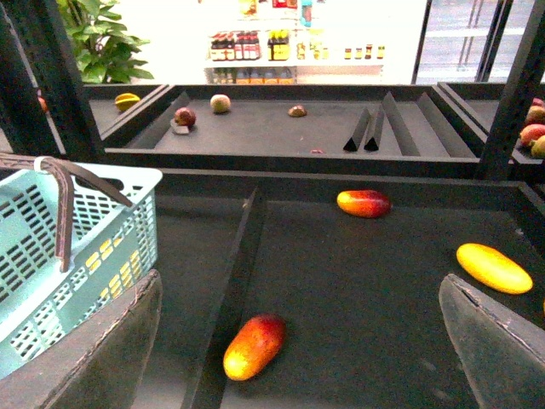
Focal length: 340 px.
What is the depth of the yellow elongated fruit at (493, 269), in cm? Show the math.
Real size ~ 6.3 cm
Edges: (486, 284), (502, 254)
Apparent size = sqrt((502 - 486)**2 + (284 - 254)**2) = 34 px
Depth = focal length * real size / apparent size = 340 * 6.3 / 34 = 63.0 cm
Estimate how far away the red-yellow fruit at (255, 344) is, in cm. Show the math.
Real size ~ 11.7 cm
Edges: (227, 375), (280, 318)
Apparent size = sqrt((280 - 227)**2 + (375 - 318)**2) = 78 px
Depth = focal length * real size / apparent size = 340 * 11.7 / 78 = 51.0 cm
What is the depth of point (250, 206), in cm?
77.0
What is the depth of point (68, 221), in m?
0.412
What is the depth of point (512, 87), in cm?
71.2
